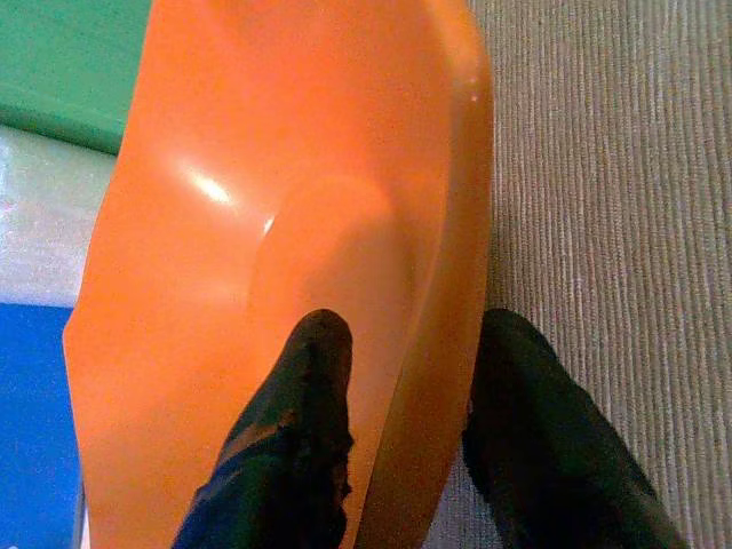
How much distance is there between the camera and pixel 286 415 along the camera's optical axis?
6.5 centimetres

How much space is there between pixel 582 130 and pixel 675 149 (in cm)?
2.1

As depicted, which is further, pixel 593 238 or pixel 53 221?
pixel 53 221

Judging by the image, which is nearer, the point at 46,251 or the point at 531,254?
the point at 531,254

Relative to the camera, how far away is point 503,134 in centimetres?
12.7

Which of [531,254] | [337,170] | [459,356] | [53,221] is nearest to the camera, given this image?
[459,356]

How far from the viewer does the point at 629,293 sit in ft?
0.320

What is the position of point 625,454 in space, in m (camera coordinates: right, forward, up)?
(0.036, 0.064, -0.026)

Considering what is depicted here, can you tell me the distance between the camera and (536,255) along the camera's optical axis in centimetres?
11.4

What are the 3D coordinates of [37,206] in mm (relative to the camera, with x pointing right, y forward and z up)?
(-181, 253, 34)

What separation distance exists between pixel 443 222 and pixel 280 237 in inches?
5.37

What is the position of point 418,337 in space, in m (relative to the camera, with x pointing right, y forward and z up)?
(0.007, 0.068, -0.010)

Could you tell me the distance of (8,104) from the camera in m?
0.248

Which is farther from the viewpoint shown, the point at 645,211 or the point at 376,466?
the point at 645,211

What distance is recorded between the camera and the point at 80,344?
0.208 meters

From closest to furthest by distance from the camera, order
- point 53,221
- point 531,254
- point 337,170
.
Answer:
point 531,254 < point 337,170 < point 53,221

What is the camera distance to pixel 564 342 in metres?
0.106

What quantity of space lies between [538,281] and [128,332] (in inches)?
7.09

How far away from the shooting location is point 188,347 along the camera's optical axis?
0.687ft

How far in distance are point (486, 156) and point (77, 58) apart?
0.727 feet

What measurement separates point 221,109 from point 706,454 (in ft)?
0.590

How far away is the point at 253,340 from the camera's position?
0.666ft

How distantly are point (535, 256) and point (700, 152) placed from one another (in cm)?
3.9
